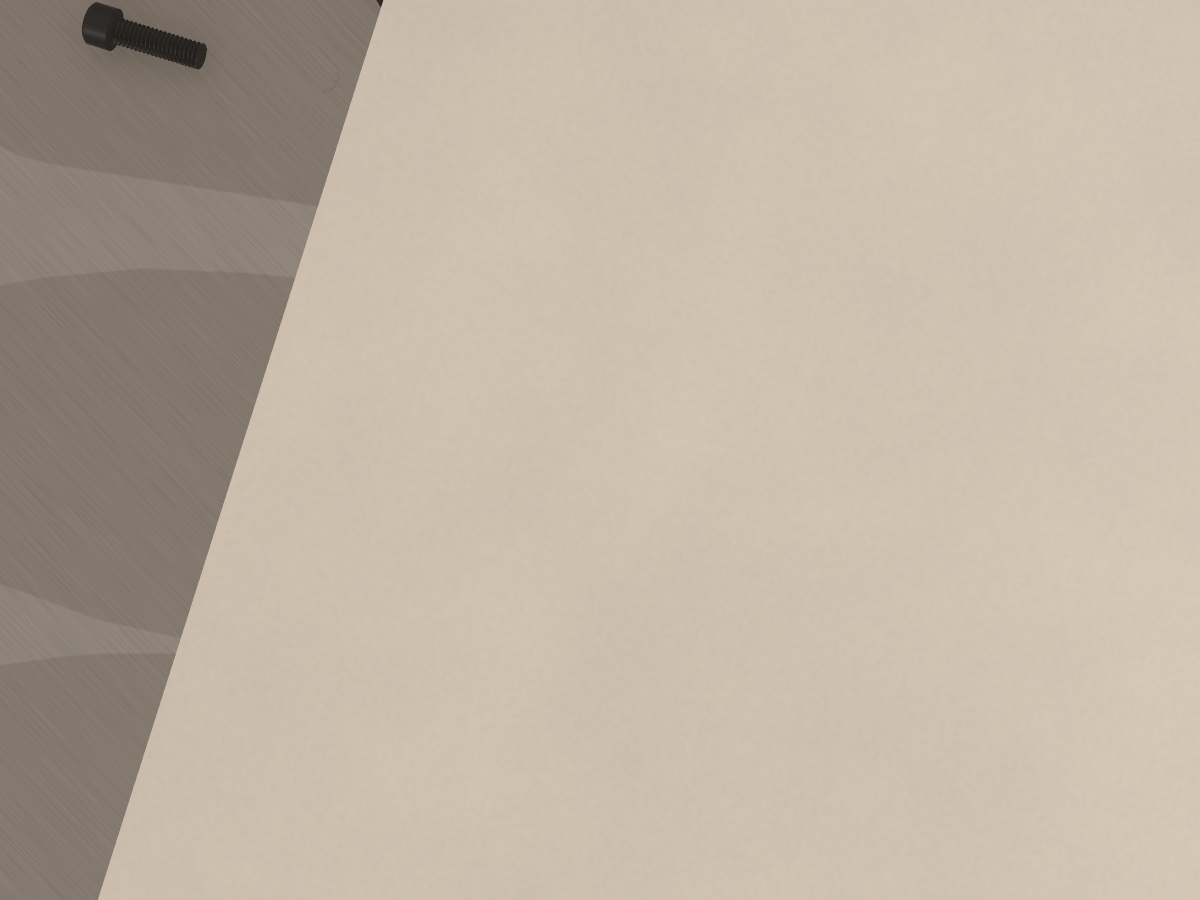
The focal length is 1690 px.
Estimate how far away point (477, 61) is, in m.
0.20
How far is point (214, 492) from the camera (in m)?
0.36
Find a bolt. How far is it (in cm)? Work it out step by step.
Position in the image: (139, 37)
Opposite edges: (83, 20), (205, 58)
Size in the image = sqrt((205 - 83)^2 + (58 - 20)^2) = 128 px
Real size: about 2.7 cm
Depth = focal length * real size / size in the image = 1690 * 2.7 / 128 = 35.6 cm
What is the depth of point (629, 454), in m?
0.20
